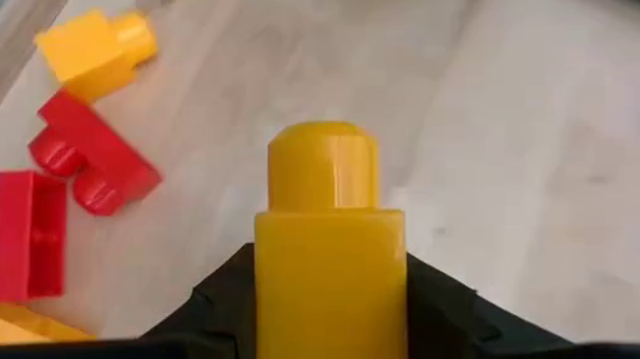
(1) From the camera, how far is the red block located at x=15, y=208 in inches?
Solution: Roughly 7.7 inches.
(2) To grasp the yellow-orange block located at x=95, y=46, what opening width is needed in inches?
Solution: Roughly 2.2 inches.
